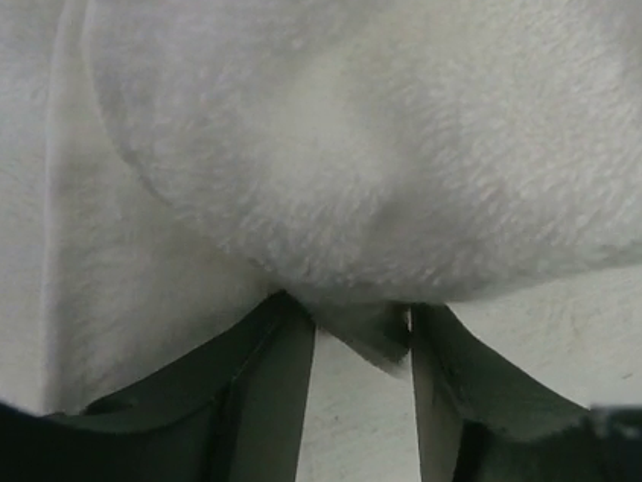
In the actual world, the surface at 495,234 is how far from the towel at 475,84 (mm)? My estimate is 31 millimetres.
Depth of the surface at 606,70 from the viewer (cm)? I'd estimate 12.2 centimetres.
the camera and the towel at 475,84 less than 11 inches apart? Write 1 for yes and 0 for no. 1
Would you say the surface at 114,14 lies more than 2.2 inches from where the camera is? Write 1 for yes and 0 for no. 1
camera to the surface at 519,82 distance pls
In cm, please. The surface at 519,82 sits about 12.2 centimetres away.
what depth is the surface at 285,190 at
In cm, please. Depth: 11.4 centimetres.
